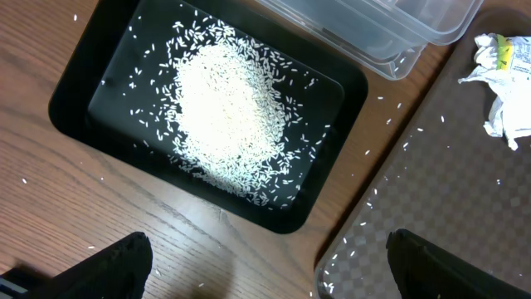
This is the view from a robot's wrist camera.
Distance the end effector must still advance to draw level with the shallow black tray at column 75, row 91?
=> 19.1 centimetres.
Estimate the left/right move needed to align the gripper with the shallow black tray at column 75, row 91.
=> 19.1 centimetres to the left.
